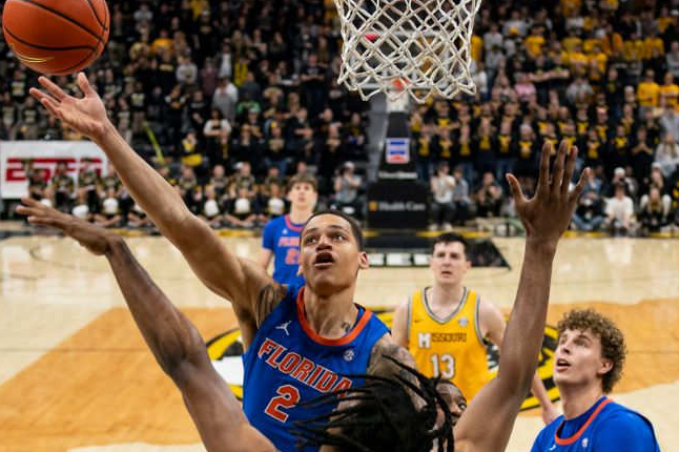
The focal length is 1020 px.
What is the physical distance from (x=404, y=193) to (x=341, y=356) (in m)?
12.0

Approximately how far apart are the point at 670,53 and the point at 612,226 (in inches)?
182

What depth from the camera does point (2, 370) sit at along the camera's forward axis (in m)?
7.96

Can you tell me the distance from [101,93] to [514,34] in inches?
300

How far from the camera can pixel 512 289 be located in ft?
36.8

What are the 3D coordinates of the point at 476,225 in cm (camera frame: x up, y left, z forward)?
(1, -219, 1637)

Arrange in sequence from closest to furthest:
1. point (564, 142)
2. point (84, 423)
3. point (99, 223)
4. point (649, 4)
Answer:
point (564, 142) → point (84, 423) → point (99, 223) → point (649, 4)

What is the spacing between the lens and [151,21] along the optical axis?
19925mm

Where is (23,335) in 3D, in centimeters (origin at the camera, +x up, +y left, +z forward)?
(-98, 283, 906)

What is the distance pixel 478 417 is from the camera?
2208mm

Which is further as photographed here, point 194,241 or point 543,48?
point 543,48

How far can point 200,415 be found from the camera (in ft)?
7.08

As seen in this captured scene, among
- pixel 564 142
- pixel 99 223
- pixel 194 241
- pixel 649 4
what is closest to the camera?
pixel 564 142

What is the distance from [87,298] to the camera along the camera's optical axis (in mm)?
10735

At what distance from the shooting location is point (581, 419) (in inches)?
147

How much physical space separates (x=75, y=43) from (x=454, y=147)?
1344cm

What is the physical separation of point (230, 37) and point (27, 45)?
51.9ft

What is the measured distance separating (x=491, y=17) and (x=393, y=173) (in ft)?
18.8

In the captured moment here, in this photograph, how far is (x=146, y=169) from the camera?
9.20ft

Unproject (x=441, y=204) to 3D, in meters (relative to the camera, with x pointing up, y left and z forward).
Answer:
(0.34, -1.62, 16.19)

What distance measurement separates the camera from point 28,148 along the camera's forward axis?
56.3ft

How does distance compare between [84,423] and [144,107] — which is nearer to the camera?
[84,423]

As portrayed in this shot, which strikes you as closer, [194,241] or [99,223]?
[194,241]
